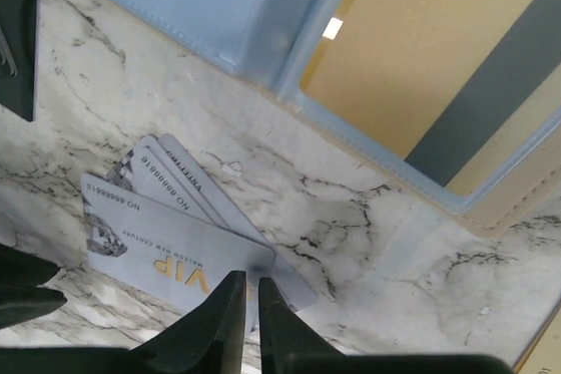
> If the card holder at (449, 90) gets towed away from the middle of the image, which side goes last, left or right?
left
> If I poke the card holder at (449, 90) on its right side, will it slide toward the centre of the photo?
yes
